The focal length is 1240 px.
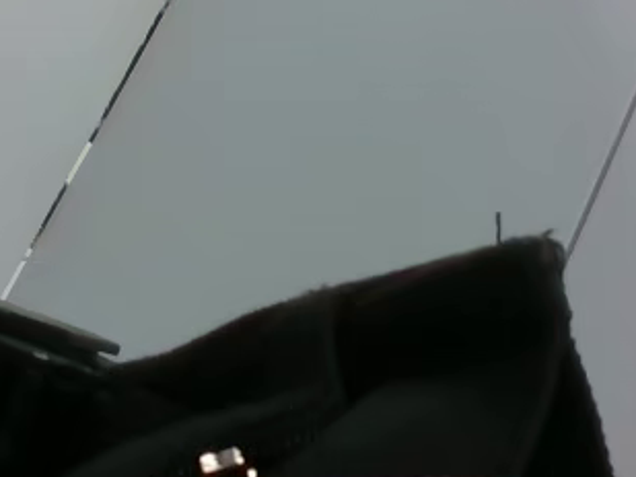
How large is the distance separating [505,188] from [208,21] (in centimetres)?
28.2

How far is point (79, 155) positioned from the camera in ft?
2.920

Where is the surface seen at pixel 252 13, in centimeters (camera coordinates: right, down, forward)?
(-4.6, -15.6, 86.3)

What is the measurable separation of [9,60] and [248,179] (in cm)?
18.6

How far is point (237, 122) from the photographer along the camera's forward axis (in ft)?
2.726

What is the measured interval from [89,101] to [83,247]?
11.3 cm

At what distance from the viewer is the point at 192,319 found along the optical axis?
2.555ft

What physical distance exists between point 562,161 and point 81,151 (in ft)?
1.186

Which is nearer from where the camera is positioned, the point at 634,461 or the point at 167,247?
the point at 634,461

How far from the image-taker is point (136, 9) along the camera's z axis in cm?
90.2

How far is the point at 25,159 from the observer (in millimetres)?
862

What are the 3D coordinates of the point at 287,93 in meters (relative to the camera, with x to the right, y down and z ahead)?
(-0.020, -0.096, 0.819)

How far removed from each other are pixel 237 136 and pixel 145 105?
0.092 metres

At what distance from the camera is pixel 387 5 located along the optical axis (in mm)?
806

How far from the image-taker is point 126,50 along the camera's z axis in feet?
2.959

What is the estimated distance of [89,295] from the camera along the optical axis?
2.714 feet

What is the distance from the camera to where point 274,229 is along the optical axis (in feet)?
2.552

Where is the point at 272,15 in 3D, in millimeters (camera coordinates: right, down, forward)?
(-31, -153, 852)

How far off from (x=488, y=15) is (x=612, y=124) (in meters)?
0.116
